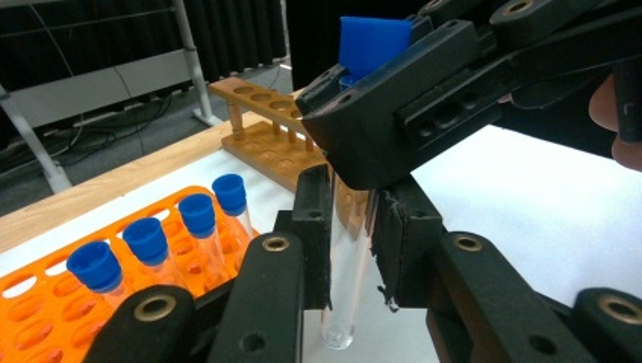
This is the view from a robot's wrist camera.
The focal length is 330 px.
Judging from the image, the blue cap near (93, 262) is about 2.3 cm long.
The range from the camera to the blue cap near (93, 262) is 14.0 cm.
